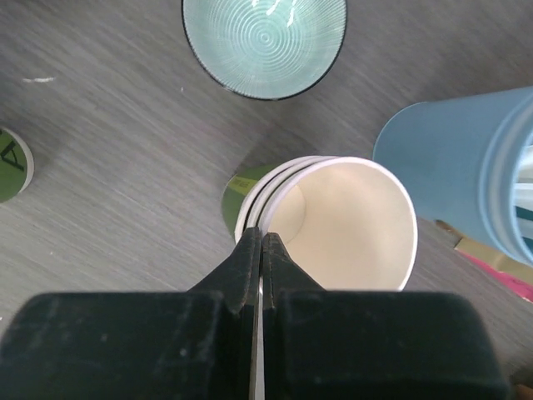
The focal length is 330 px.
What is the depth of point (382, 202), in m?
0.18
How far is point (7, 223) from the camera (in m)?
0.28
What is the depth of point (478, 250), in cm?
30.8
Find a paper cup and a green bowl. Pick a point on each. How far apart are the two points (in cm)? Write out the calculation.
Paper cup: pixel (343, 218), depth ≈ 21.0 cm
Green bowl: pixel (267, 49), depth ≈ 26.2 cm
Difference in the image plane ≈ 14.2 cm
Depth difference = 26.2 - 21.0 = 5.2 cm
Straight-line distance = sqrt(difference in the image plane^2 + depth difference^2) = sqrt(14.2^2 + 5.2^2) = 15.1 cm
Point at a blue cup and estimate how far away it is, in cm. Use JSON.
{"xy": [454, 152], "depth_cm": 20.0}
